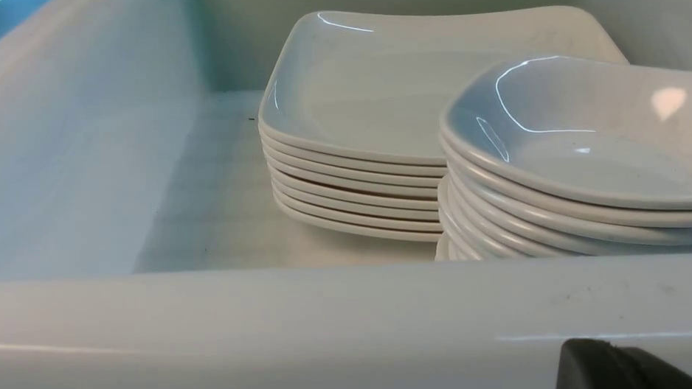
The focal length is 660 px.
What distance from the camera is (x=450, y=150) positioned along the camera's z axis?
0.24 m

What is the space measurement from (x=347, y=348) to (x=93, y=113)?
0.30m

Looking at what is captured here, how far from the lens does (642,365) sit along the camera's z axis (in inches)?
3.23

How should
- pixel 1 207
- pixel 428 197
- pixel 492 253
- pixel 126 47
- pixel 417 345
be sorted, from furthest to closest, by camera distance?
pixel 126 47
pixel 428 197
pixel 1 207
pixel 492 253
pixel 417 345

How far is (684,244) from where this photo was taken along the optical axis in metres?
0.20

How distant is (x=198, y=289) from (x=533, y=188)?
120mm

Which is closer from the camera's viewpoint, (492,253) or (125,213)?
(492,253)

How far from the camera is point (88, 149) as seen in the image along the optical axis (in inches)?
14.67

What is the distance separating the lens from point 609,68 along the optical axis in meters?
0.30

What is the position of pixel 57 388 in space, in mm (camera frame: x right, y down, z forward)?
(-58, 39, 136)

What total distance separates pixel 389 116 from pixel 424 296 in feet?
0.95

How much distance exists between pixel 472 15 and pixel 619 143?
0.913 feet

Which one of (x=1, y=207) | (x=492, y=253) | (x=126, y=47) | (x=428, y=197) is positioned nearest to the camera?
(x=492, y=253)

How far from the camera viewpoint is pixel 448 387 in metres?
0.13

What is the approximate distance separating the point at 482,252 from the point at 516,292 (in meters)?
0.10

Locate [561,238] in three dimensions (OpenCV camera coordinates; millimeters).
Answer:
(70, 14, 213)

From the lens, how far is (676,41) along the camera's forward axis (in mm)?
420

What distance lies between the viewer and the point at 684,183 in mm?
259

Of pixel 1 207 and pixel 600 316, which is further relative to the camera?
pixel 1 207

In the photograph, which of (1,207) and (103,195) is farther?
(103,195)

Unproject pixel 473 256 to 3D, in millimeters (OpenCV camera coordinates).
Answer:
(45, 22, 235)

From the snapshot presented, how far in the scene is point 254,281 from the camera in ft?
0.47

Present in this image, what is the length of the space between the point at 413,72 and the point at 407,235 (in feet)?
0.50
